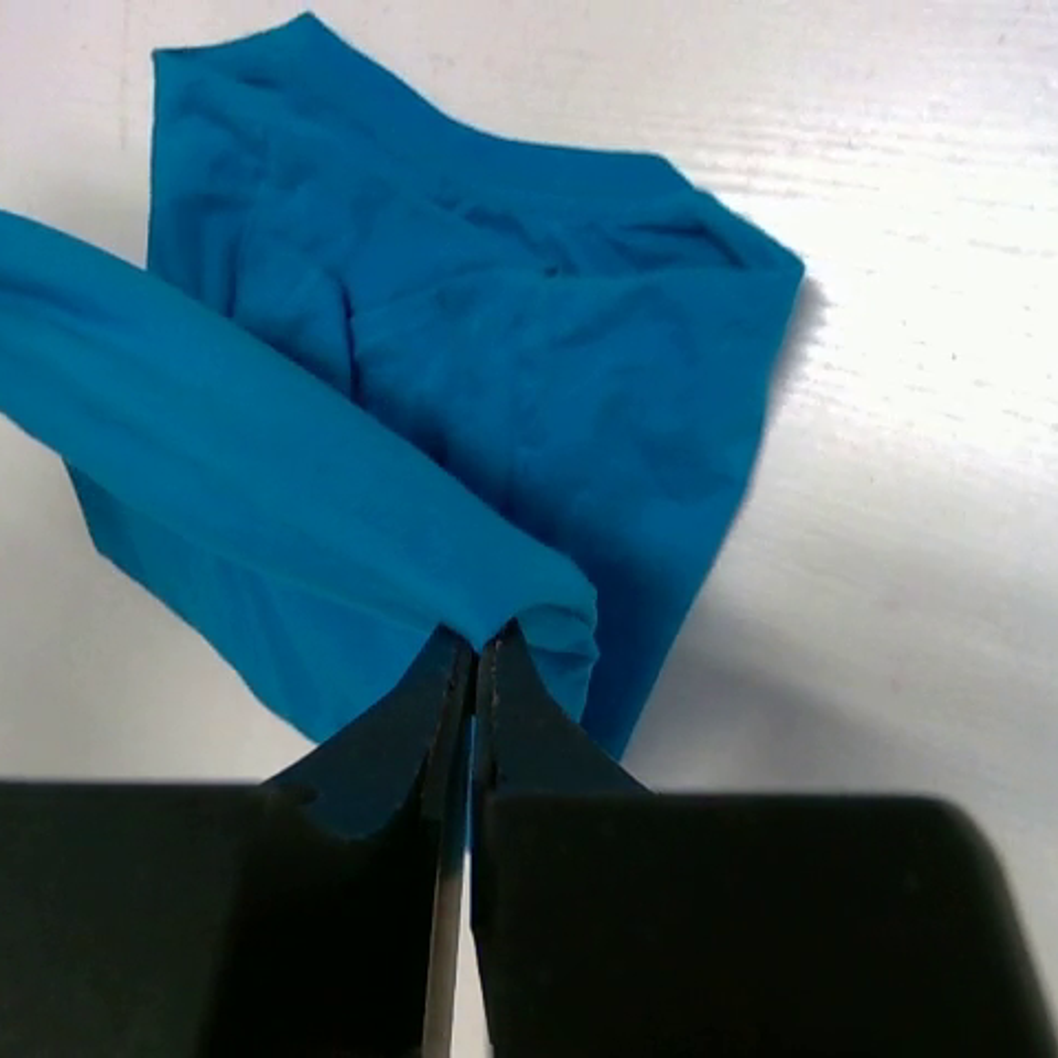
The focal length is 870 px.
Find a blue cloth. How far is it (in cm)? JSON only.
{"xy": [554, 318], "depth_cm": 26.3}
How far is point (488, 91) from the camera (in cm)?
27.3
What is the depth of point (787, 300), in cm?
23.3
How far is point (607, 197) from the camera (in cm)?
25.6
